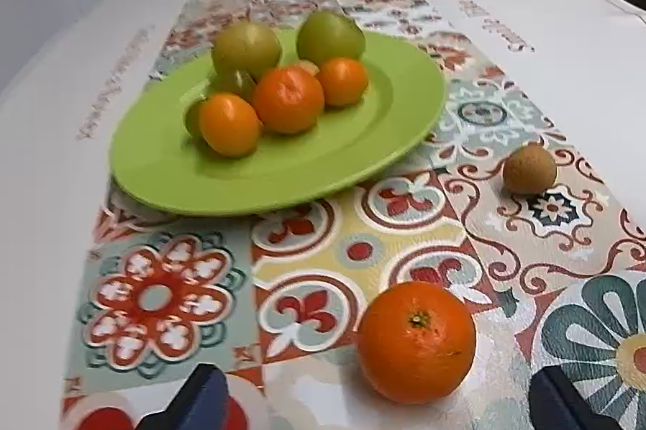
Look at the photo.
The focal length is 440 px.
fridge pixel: Not found.
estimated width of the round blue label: Not in frame.
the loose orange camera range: 13.4 centimeters.
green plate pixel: [275, 188]
